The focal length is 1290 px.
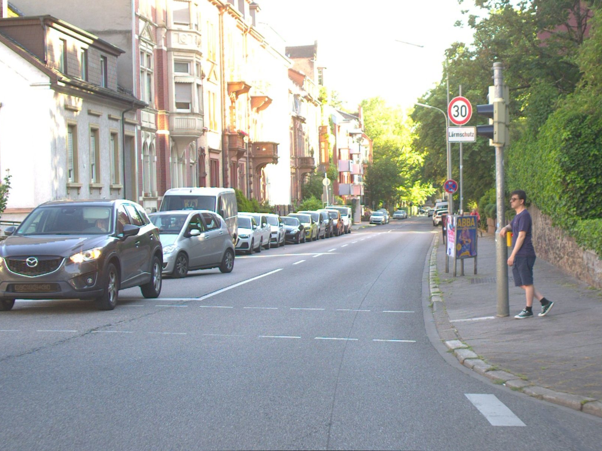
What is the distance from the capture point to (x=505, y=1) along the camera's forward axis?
35431mm

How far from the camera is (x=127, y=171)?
50111 millimetres

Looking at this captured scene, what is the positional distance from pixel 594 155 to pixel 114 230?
840cm

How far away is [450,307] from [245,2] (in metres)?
62.4

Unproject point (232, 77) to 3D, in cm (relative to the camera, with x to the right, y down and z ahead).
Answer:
(-392, -841, 7346)

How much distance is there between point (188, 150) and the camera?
59.9 metres

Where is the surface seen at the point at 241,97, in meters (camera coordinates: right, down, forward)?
(-3.56, -7.57, 76.70)

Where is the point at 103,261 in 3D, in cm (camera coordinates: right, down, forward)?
(-282, 51, 1842)

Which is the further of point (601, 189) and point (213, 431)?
point (601, 189)

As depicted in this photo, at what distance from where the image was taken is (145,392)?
34.8 ft

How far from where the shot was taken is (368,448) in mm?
8343

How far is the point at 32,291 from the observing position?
1846 centimetres

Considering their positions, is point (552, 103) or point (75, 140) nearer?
point (552, 103)

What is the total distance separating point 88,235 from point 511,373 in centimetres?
898

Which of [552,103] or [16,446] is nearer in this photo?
[16,446]

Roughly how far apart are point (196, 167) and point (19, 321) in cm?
4493

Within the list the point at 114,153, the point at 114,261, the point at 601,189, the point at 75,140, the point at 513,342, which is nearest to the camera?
the point at 513,342

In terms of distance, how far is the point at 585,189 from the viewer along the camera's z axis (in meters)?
22.3

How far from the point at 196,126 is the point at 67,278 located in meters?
41.1

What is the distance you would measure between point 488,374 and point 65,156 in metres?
31.4

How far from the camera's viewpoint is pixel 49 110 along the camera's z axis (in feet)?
136

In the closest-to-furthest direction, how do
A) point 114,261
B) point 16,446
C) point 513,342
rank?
point 16,446 → point 513,342 → point 114,261

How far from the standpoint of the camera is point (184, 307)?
63.2ft
